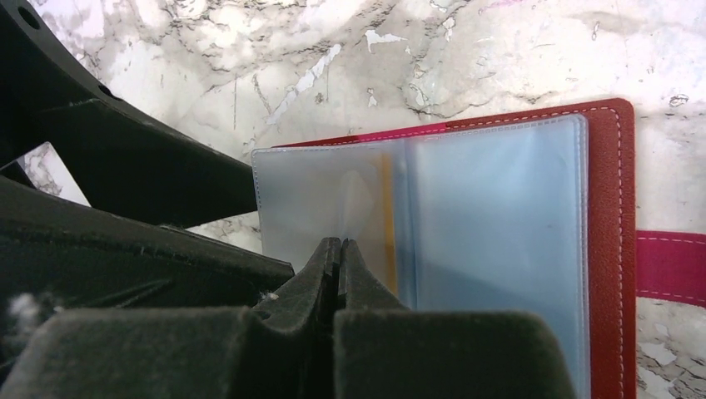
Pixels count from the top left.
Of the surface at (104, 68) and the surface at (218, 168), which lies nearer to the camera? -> The surface at (218, 168)
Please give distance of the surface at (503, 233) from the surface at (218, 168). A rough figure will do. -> 12 centimeters
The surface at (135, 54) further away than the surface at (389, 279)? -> Yes
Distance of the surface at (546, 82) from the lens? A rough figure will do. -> 12 centimeters
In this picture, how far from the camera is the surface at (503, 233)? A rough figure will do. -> 13 centimeters
